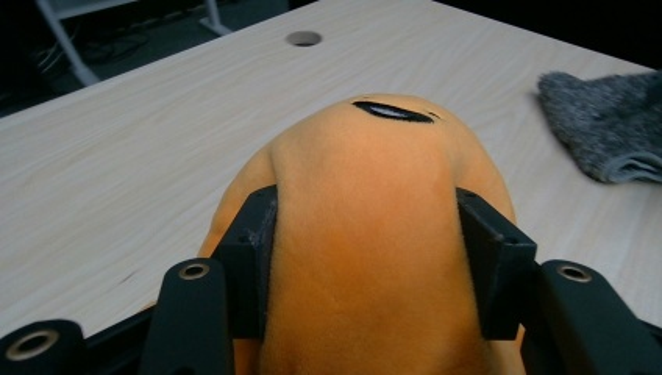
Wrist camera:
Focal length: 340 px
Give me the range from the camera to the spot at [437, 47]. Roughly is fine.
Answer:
Roughly 45 centimetres.
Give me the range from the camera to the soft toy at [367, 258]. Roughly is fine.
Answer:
Roughly 8 centimetres.
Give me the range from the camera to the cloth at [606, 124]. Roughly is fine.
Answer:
Roughly 30 centimetres.
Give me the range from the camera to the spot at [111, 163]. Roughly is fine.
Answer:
Roughly 30 centimetres.
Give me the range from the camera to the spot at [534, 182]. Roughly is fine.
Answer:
Roughly 29 centimetres.
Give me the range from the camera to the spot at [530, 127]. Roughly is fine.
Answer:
Roughly 34 centimetres.
